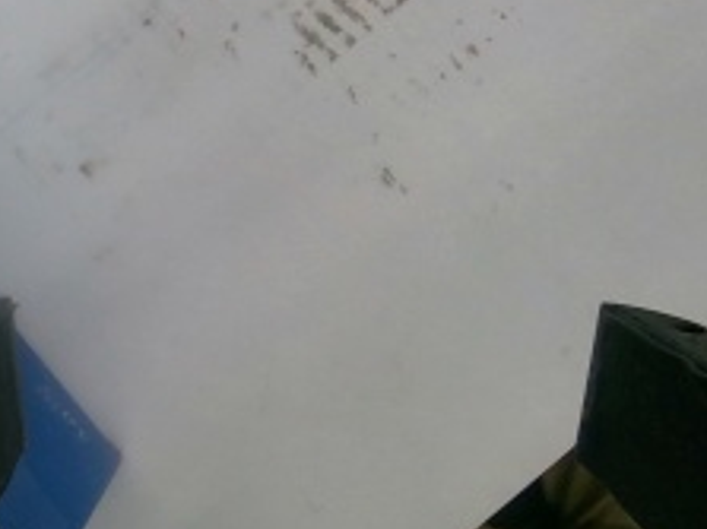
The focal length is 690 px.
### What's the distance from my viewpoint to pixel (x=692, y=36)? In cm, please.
37.7 centimeters

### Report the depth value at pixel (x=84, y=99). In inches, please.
12.4 inches

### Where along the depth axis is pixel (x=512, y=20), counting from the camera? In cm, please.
35.8 centimeters

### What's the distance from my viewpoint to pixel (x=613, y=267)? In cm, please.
36.8 centimeters

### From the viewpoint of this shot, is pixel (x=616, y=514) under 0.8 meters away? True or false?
True

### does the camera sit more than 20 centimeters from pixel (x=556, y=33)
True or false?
True

